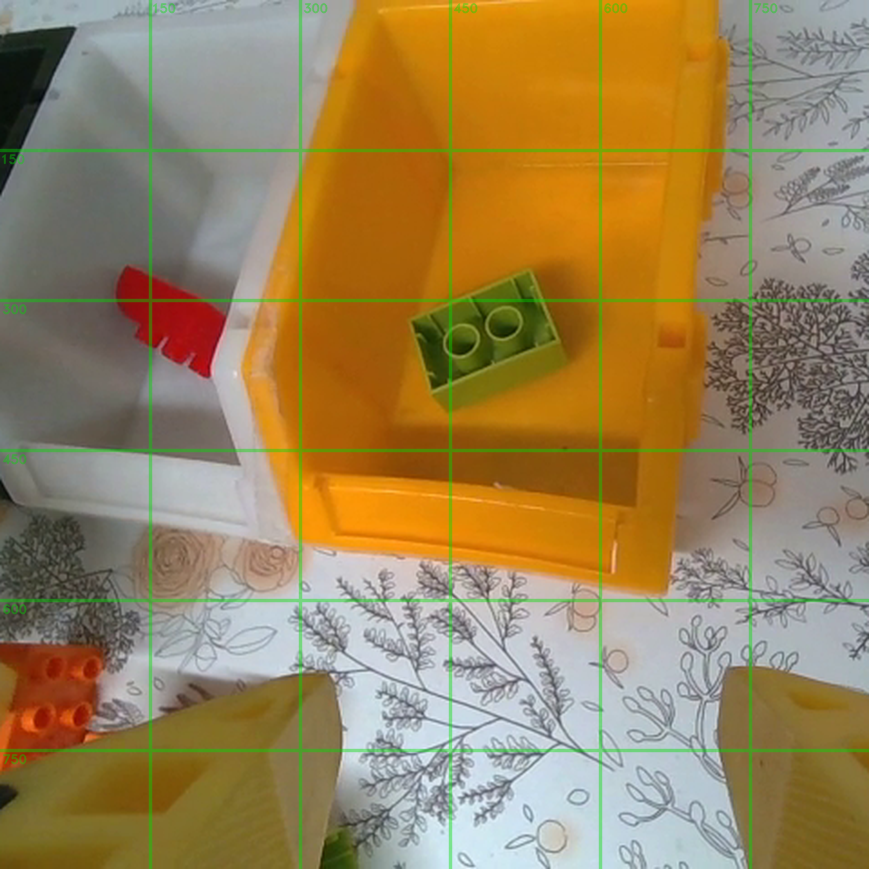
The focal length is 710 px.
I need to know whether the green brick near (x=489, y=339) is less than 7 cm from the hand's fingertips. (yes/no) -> no
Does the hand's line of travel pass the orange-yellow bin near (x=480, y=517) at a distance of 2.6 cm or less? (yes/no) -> no
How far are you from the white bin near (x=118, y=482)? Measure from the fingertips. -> 20.5 cm
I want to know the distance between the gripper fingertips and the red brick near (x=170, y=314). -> 23.7 cm
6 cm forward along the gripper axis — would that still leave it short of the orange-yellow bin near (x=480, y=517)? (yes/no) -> yes
